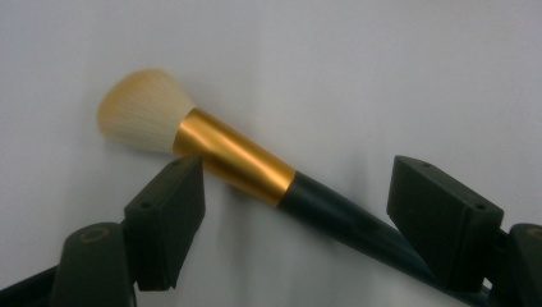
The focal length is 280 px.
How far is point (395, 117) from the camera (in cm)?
13.0
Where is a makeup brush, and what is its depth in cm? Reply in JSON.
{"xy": [151, 118], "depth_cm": 10.2}
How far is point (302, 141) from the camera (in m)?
0.127
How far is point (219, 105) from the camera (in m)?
0.127
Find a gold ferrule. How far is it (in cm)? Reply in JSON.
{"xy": [238, 160], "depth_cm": 10.6}
